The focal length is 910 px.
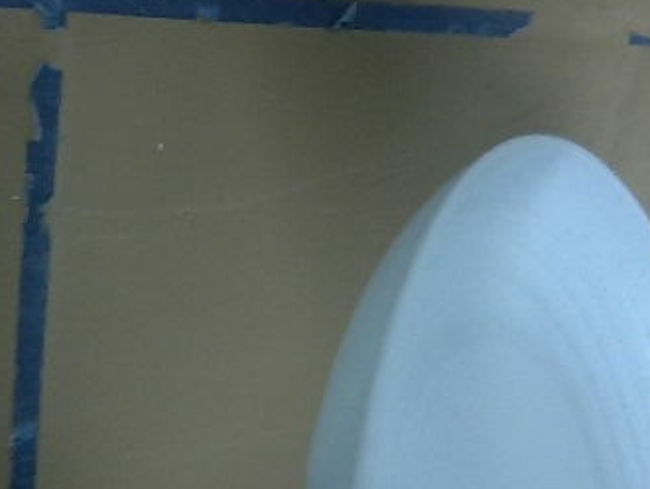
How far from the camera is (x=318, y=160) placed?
34.1 centimetres

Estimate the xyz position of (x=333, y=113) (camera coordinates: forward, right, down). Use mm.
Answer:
(337, 3, -48)

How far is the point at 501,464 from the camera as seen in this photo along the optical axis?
21.6cm

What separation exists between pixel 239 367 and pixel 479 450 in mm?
163

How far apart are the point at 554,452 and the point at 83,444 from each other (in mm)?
186

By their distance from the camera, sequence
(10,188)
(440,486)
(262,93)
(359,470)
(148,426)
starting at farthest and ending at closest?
1. (148,426)
2. (262,93)
3. (10,188)
4. (440,486)
5. (359,470)

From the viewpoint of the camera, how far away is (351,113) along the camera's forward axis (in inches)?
13.38

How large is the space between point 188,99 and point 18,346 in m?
0.10

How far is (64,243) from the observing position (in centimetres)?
30.7

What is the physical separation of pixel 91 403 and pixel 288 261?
9.2cm

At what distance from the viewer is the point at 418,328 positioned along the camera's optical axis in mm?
197

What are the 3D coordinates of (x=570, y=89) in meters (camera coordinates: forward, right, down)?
(0.381, 0.098, -0.062)

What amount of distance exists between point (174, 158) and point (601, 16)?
0.18 metres

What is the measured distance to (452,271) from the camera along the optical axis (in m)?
0.20

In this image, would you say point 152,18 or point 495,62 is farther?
point 495,62

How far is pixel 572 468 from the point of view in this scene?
0.23 meters

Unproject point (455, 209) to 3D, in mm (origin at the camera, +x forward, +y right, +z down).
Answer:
(174, 24, -6)

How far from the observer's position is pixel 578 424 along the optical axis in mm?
234

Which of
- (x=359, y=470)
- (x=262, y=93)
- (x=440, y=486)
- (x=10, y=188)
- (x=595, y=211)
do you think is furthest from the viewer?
(x=262, y=93)

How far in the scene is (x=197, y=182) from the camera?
322 mm

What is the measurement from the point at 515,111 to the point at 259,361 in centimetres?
14.3

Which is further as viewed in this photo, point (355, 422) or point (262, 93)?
point (262, 93)

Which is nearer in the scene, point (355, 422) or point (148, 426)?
point (355, 422)
